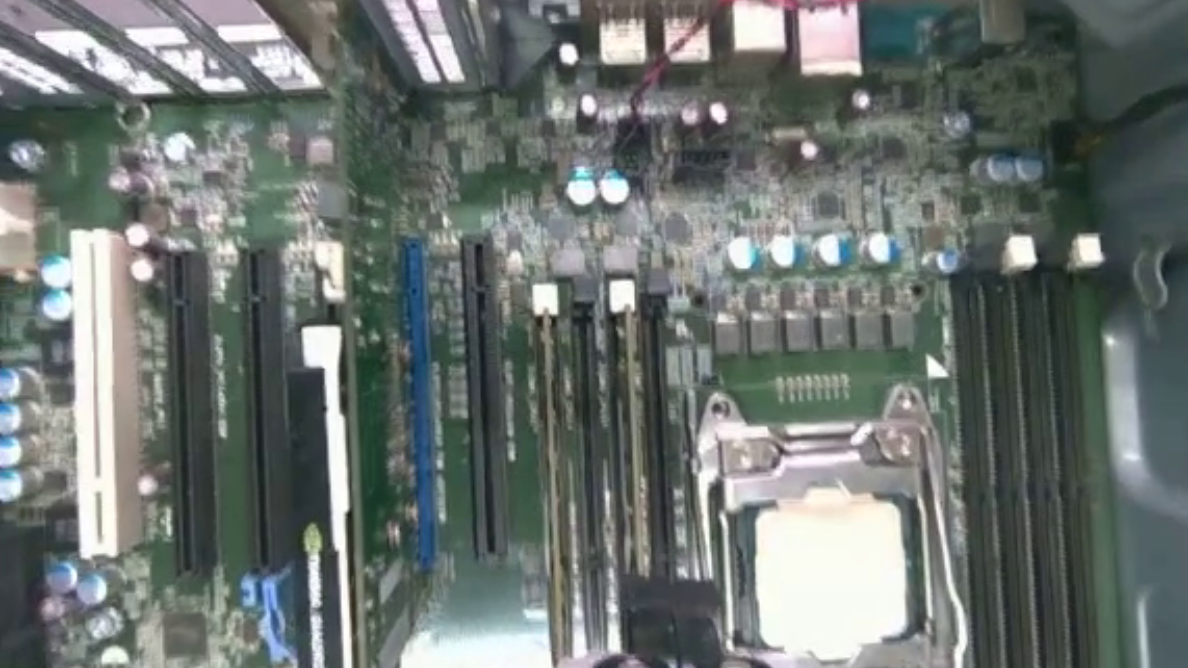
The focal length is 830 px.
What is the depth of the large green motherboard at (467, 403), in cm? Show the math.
Real size ≈ 30.9 cm
Endpoints: (24, 435), (1091, 358)
Size in pixels = √((1091 - 24)² + (435 - 358)²) = 1070 px
Distance from the camera = focal length · real size / size in pixels = 830 · 30.9 / 1070 = 24.0 cm
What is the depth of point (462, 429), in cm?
23.7
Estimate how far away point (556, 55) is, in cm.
24.1
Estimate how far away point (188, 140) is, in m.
0.235
